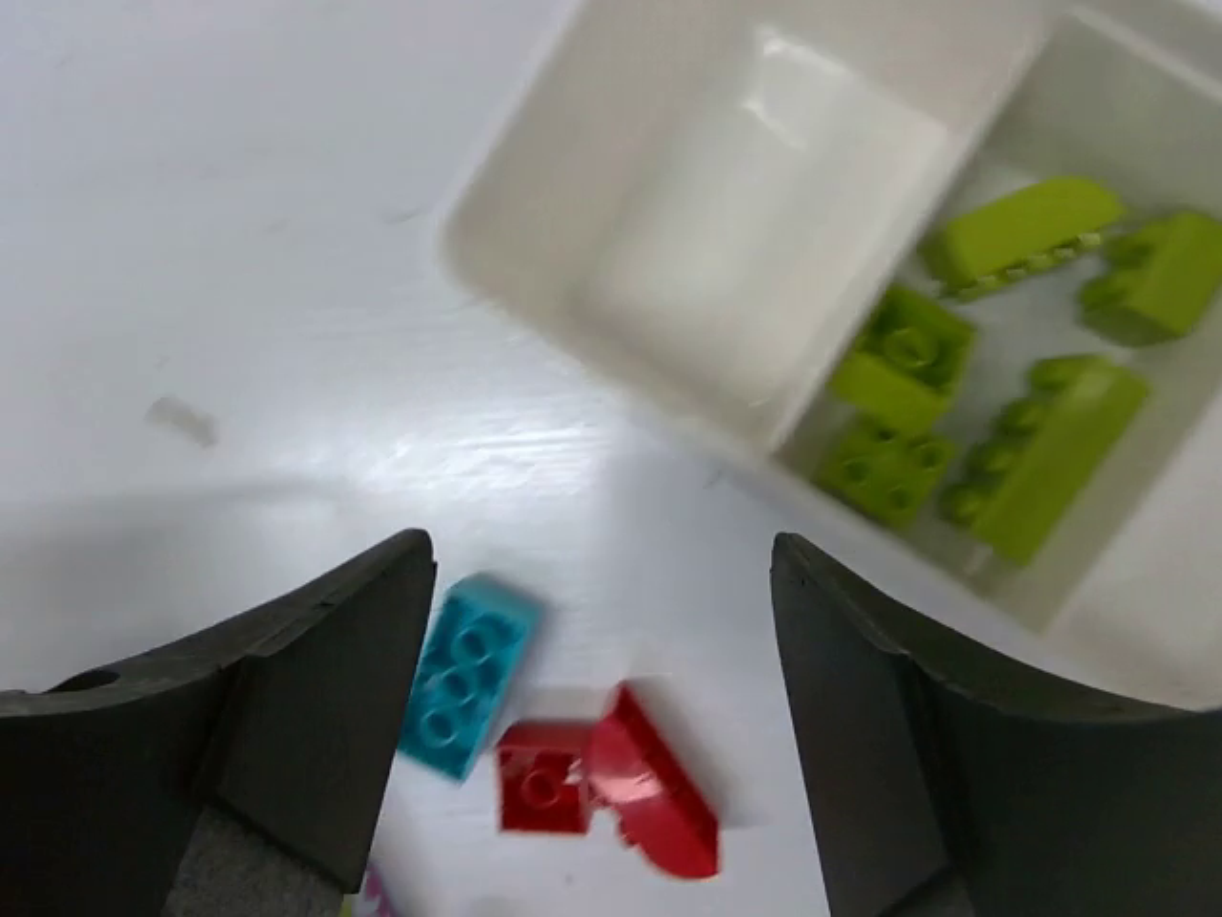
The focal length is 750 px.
If you pan a magnifier downward starting at the photo's top edge, which of the small red lego at (545, 791) or the lime green lego at (1051, 440) does it pass over first?
the lime green lego
Of the lime green lego at (1051, 440) and the small red lego at (545, 791), how many sit further left in the photo than the small red lego at (545, 791): one or none?
none
Printed on a clear overhead transparency and flipped over, which side of the small red lego at (545, 791) would the lime green lego at (1051, 440) show up on, right or left?
left
